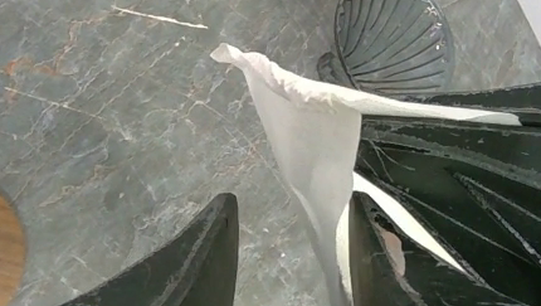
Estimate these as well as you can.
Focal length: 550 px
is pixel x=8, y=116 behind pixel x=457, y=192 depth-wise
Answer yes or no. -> Yes.
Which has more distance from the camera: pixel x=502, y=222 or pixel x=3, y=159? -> Pixel x=3, y=159 is the more distant one.
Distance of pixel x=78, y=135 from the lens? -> The camera is 360 mm from pixel x=78, y=135.
